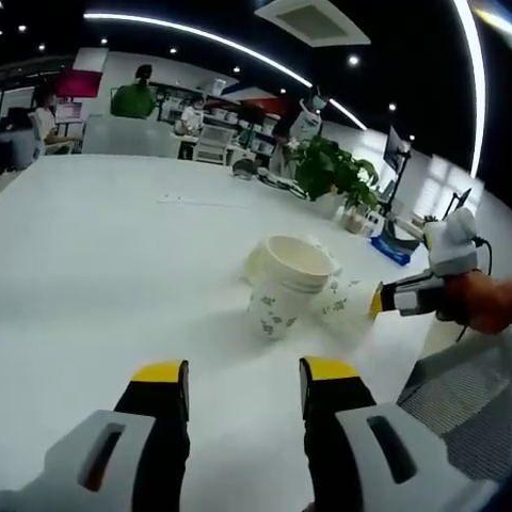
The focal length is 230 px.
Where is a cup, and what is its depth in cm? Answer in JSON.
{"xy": [296, 269], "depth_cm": 19.5}
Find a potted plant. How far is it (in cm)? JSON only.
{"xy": [329, 173], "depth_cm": 73.9}
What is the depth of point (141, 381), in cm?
7.5
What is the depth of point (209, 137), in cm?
278.6
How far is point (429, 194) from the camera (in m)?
3.62
